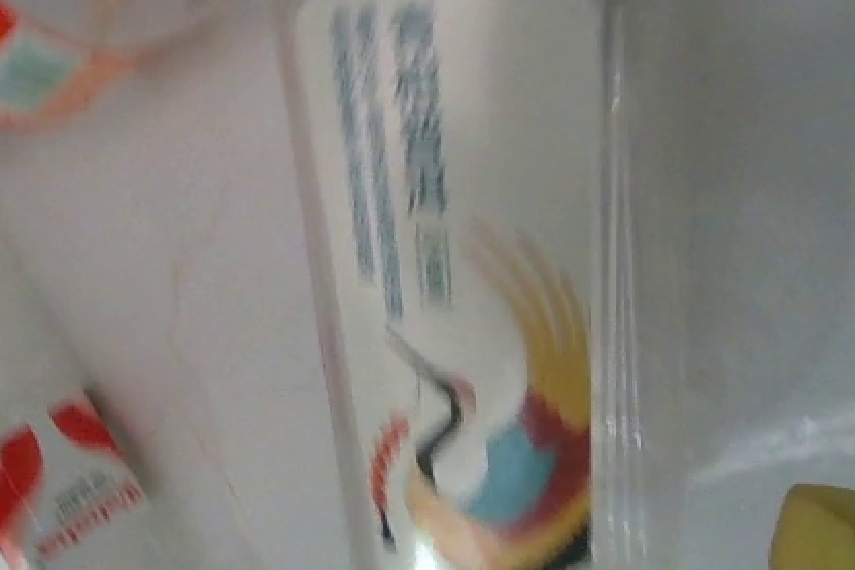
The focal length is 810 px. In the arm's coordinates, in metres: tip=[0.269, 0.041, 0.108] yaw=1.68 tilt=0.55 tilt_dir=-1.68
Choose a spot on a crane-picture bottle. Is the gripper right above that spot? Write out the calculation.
Crane-picture bottle: at (470, 293)
Where the gripper would land: (492, 388)
Gap right in the picture ~ -0.004 m
Gap up in the picture ~ 0.015 m
Picture right, in the arm's axes = (cos(yaw), sin(yaw)) = (cos(1.68), sin(1.68)) = (-0.109, 0.994)
Picture up, in the arm's axes = (-sin(yaw), cos(yaw)) = (-0.994, -0.109)
Move = gap right * picture right + gap up * picture up = -0.004 * (-0.109, 0.994) + 0.015 * (-0.994, -0.109) = (-0.014, -0.006) m
Target = tip + move = (0.269, 0.041) + (-0.014, -0.006) = (0.255, 0.035) m
Distance to move = sqrt((-0.014)**2 + (-0.006)**2) = 0.015 m
Lined up (within 0.02 m)? 0.015 < 0.02, so yes
